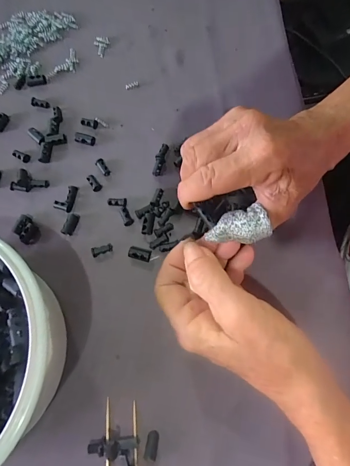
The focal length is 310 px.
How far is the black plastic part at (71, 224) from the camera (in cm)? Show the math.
Edges: (75, 213), (65, 235)
True size ~ 2.1 cm
Size in the image = sqrt((75 - 65)**2 + (235 - 213)**2) = 24 px
Depth = focal length * true size / size in the image = 310 * 2.1 / 24 = 27.1 cm
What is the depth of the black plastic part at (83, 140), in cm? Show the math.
Edges: (74, 136), (95, 141)
True size ~ 2.1 cm
Size in the image = sqrt((95 - 74)**2 + (141 - 136)**2) = 22 px
Depth = focal length * true size / size in the image = 310 * 2.1 / 22 = 29.6 cm
